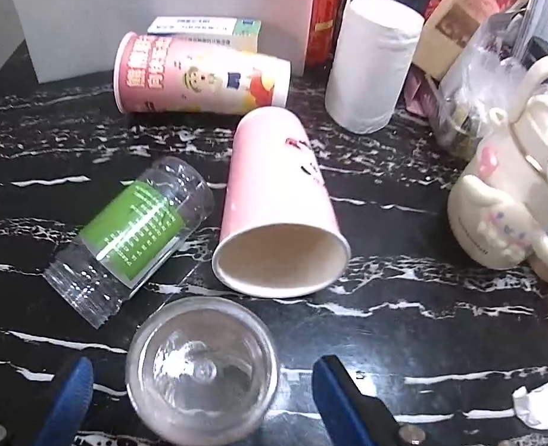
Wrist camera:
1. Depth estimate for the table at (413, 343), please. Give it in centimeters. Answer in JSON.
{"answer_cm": 26.3}
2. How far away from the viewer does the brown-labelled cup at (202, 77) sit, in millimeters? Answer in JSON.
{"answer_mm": 318}
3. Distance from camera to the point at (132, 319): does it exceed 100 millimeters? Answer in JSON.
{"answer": true}
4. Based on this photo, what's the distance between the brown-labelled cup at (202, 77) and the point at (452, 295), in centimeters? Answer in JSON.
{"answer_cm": 29.5}
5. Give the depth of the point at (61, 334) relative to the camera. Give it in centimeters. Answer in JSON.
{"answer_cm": 23.4}
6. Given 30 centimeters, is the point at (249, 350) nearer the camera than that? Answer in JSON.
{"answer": true}
